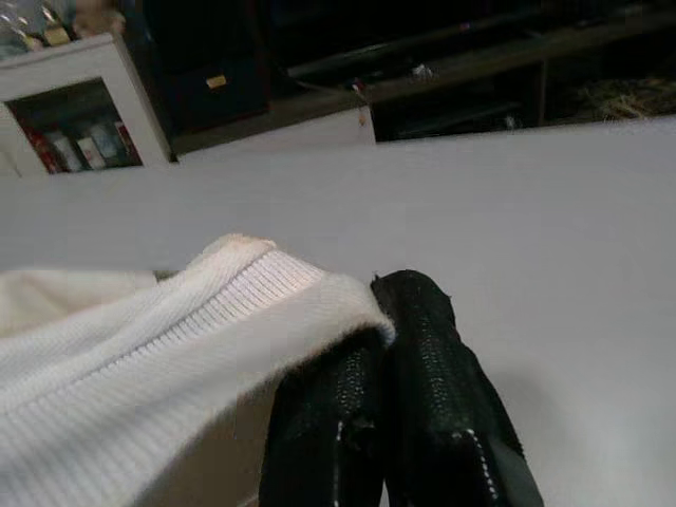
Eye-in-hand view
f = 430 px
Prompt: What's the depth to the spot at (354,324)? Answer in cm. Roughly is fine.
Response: Somewhere near 7 centimeters.

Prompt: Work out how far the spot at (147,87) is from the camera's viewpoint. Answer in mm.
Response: It's roughly 1092 millimeters from the lens.

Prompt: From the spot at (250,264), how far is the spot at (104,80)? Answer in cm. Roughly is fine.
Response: About 116 centimeters, straight-line.

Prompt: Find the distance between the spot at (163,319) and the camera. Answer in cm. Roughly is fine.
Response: About 8 centimeters from the camera.

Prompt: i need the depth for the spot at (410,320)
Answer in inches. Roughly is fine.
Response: It's 3 inches away.

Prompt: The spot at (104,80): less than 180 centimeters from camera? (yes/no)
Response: Yes

